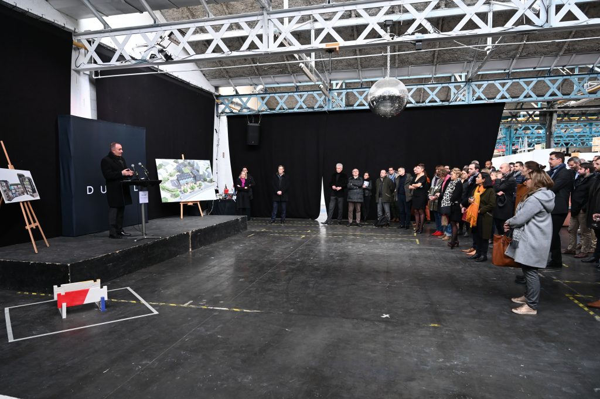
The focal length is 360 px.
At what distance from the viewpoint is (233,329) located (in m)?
2.78

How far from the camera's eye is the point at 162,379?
2.09 m

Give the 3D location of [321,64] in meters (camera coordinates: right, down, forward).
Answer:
(0.52, -3.29, 8.75)

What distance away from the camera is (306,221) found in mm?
9695

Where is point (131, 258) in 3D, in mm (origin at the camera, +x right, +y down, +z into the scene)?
(-2066, 726, 4414)

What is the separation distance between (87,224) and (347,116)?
685 cm

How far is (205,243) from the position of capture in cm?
613

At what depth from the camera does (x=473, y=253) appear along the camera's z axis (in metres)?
5.38

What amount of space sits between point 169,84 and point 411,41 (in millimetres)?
5494

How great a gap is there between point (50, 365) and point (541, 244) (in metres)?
3.68

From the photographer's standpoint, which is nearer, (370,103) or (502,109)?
(370,103)

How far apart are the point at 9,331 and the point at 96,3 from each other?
4.65 m

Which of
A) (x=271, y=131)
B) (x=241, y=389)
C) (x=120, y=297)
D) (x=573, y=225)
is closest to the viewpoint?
(x=241, y=389)

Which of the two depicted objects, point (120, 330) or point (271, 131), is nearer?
point (120, 330)

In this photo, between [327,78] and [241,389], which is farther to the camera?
[327,78]

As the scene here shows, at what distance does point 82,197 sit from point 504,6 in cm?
632

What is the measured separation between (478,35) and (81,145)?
5.72 m

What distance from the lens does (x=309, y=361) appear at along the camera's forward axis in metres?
2.29

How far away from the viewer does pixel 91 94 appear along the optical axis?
6094mm

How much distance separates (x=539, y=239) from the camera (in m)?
2.98

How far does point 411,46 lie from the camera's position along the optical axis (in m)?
7.85

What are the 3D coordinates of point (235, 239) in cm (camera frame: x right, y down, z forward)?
(-122, 75, 679)

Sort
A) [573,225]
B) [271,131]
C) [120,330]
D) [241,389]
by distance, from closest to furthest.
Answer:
[241,389] → [120,330] → [573,225] → [271,131]
